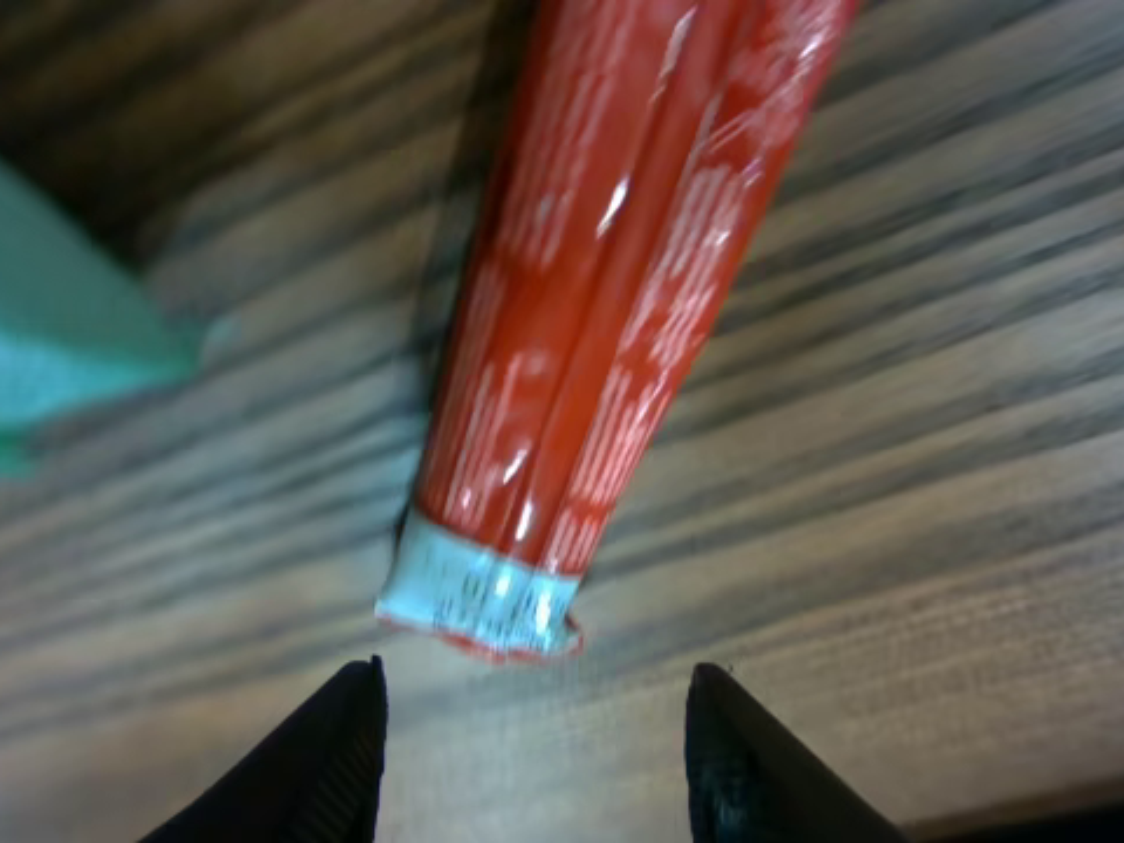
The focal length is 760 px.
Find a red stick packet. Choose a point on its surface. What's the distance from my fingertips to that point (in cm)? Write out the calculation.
Where the fingertips would meet: pixel (531, 698), depth ≈ 9.5 cm
Red stick packet: pixel (668, 85), depth ≈ 8.0 cm
Ahead = object depth − fingertip depth = 8.0 − 9.5 = -1.5 cm
Right of the fingertips ≈ 1.5 cm
Down from the fingertips ≈ -7.0 cm
Straight-line distance = √(ahead² + right² + down²) = √((-1.5)² + 1.5² + (-7.0)²) = 7.3 cm
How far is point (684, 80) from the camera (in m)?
0.080
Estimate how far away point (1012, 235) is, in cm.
9.8
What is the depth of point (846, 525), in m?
0.126
